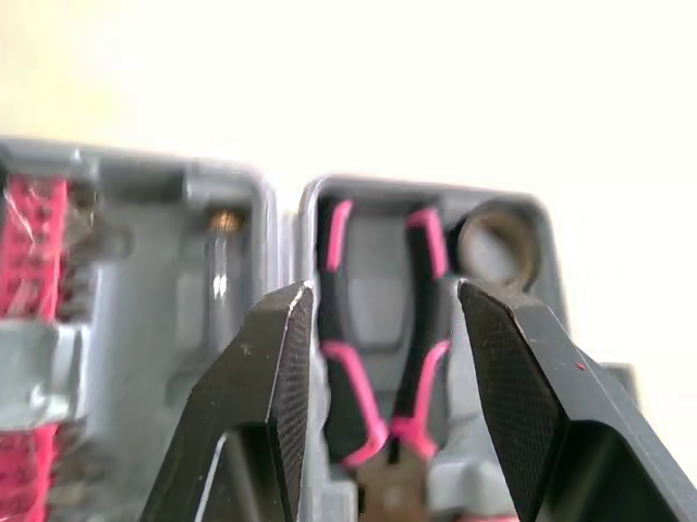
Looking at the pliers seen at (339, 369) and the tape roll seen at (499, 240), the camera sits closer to the pliers.
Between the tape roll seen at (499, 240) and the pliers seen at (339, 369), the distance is 10.0 cm.
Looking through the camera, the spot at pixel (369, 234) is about 18.2 cm away.
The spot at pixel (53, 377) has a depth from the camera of 12.9 cm.
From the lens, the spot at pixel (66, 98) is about 16.5 cm away.
